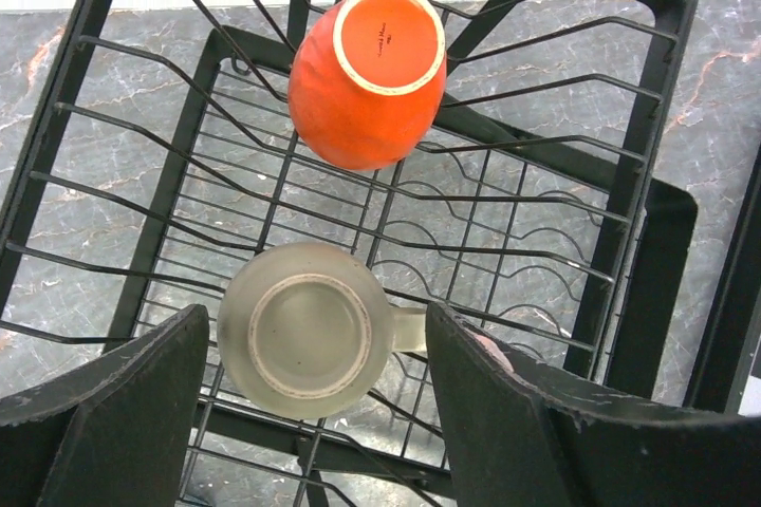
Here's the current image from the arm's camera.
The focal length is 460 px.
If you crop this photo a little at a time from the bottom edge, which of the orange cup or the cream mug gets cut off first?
the cream mug
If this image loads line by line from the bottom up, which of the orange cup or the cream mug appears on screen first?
the cream mug
